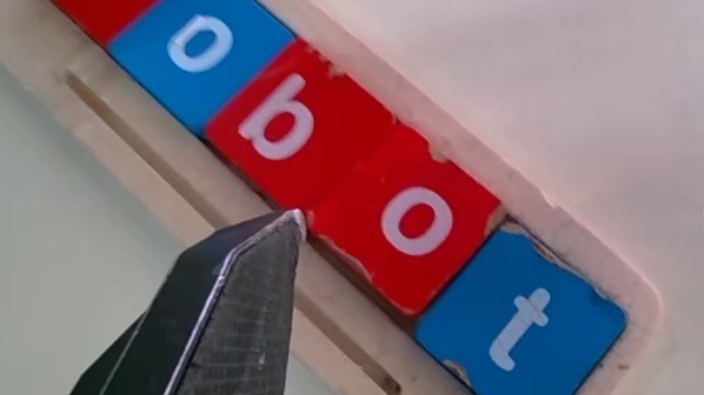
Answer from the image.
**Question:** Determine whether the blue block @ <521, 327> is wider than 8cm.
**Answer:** No

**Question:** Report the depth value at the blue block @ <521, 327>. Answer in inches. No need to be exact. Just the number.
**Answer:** 5

